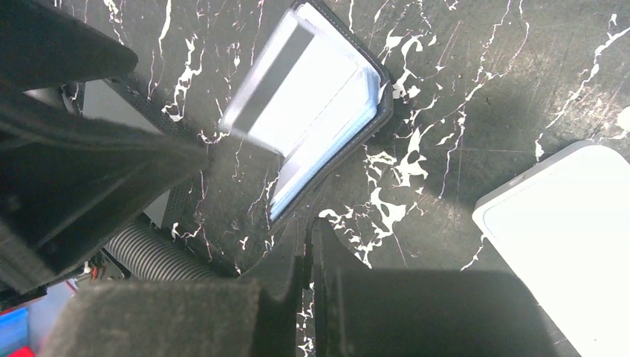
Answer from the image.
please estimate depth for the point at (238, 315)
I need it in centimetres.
3.1
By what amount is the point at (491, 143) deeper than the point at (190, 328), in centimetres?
15.7
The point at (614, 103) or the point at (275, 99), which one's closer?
point at (614, 103)
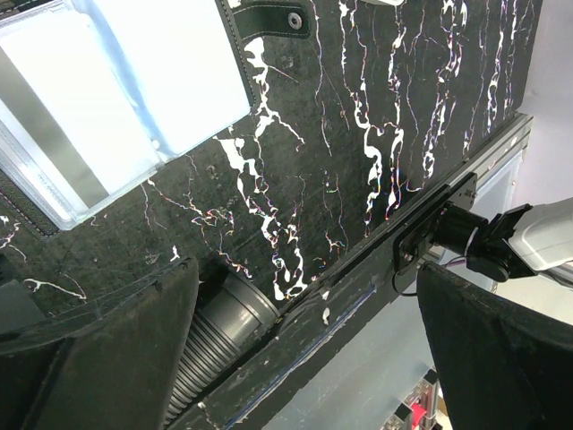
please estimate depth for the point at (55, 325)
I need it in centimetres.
8.5
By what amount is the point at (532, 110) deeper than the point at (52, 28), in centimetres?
46.1
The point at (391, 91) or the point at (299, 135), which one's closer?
point at (299, 135)
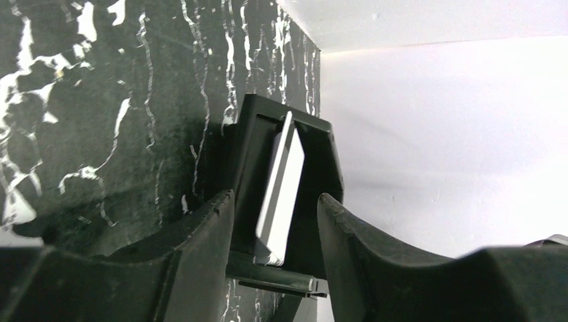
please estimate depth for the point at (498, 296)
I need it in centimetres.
3.2
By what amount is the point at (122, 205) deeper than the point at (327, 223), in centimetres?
2.0
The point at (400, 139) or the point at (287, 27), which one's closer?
point at (287, 27)
